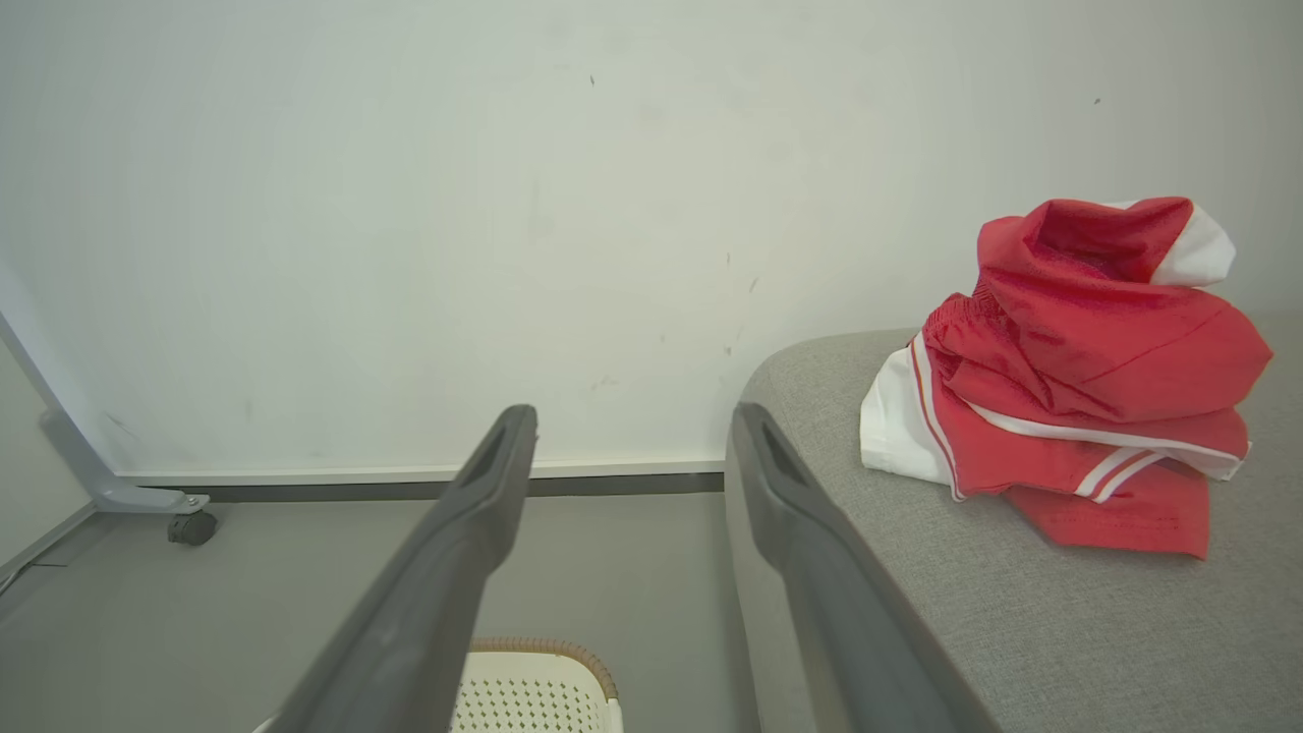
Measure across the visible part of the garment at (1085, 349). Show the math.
Real size ≈ 17.0 cm
Opposite edges: (1021, 511), (1145, 200)
Apparent size = √((1145 − 1021)² + (511 − 200)²) = 335 px
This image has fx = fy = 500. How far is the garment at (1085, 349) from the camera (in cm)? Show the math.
Depth = focal length × real size ÷ apparent size = 500 × 17.0 ÷ 335 = 25.4 cm
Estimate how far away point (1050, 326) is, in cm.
24.4
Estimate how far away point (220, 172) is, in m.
0.600
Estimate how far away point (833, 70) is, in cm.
52.2
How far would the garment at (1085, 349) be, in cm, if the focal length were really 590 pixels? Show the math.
Depth = focal length × real size ÷ apparent size = 590 × 17.0 ÷ 335 = 29.9 cm
